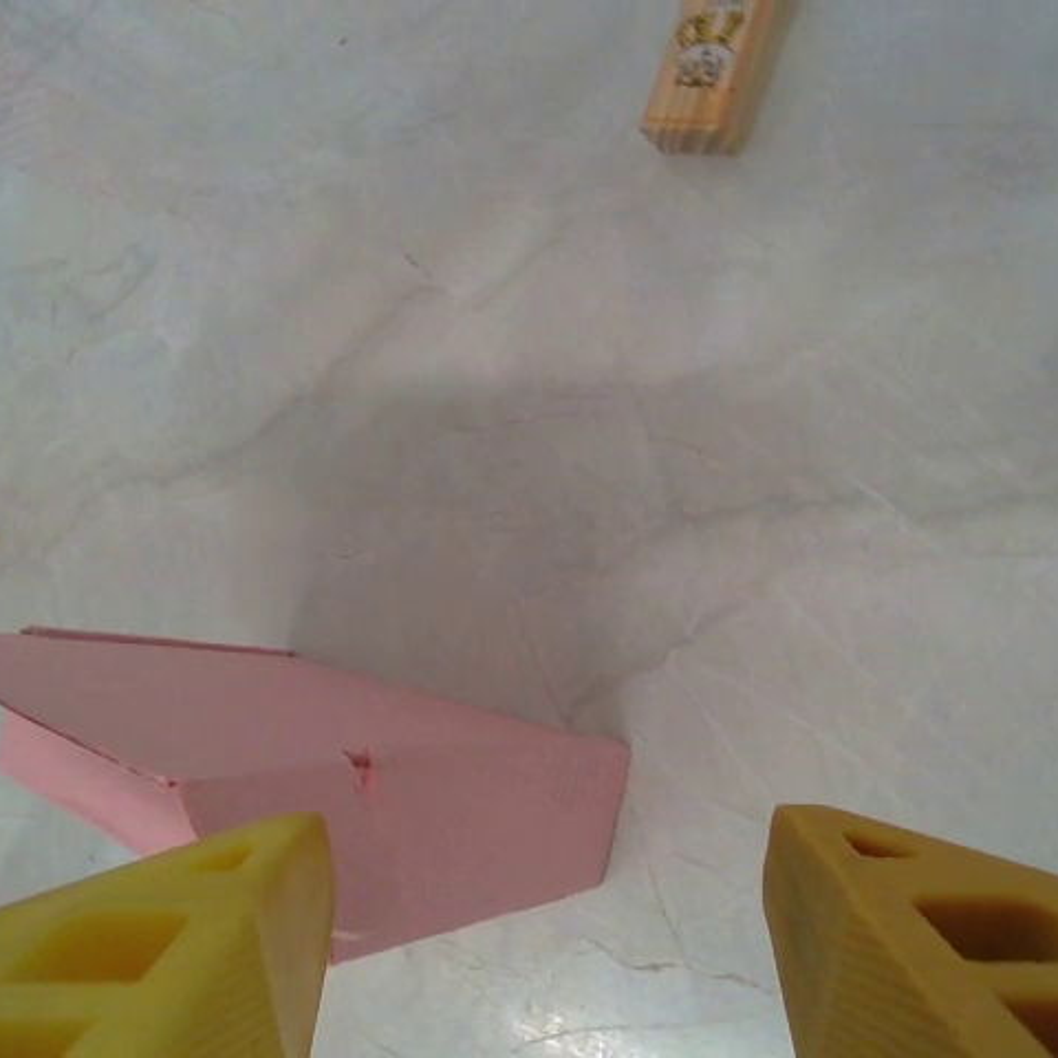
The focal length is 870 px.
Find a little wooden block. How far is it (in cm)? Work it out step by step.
Pixel: (715, 80)
Opposite edges: (666, 55), (764, 88)
Size in the image = √((764 − 666)² + (88 − 55)²) = 103 px
Real size ≈ 3.2 cm
Distance from the camera = focal length × real size ÷ size in the image = 870 × 3.2 ÷ 103 = 27.0 cm
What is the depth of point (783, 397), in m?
0.237
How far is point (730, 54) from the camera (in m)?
0.247
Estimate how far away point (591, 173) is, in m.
0.288
